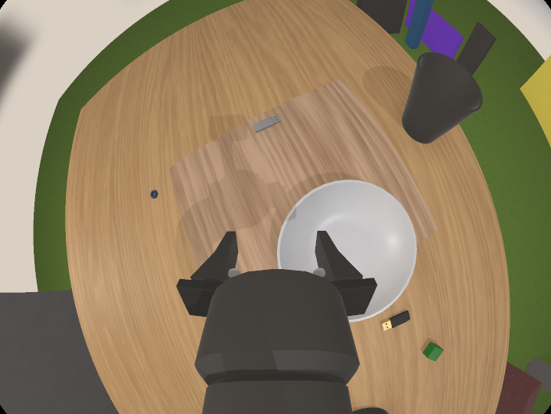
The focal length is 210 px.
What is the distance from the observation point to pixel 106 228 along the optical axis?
0.348 meters

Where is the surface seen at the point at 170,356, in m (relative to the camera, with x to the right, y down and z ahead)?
(-0.185, 0.263, 0.273)

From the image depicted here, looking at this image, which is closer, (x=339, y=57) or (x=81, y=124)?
(x=339, y=57)

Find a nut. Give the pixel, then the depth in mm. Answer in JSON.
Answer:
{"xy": [152, 194], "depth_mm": 325}

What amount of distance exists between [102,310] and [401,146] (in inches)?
25.73

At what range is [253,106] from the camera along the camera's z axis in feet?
1.030

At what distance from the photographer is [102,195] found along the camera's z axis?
1.205ft

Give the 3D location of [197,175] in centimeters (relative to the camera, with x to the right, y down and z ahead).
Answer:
(-12.1, -4.8, 31.2)

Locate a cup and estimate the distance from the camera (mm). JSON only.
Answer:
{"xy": [430, 106], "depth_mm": 171}

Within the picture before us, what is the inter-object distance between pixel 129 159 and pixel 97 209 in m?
0.149

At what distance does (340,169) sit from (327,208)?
0.195 ft

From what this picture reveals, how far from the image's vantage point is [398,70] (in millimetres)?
273

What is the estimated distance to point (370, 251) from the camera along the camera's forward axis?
239mm

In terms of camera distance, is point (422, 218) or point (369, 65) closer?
point (422, 218)

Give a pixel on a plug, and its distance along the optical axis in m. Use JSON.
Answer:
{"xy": [266, 123], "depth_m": 0.293}

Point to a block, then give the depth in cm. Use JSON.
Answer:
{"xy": [432, 351], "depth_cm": 17.9}

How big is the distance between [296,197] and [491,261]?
1.077 feet

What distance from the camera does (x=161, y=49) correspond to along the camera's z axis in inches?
16.90

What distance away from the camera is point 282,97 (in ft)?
1.005

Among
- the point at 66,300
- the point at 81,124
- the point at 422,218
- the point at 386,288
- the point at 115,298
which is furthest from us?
the point at 66,300

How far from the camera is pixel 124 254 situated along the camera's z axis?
325 millimetres

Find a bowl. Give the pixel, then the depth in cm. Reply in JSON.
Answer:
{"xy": [356, 234], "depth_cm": 24.6}
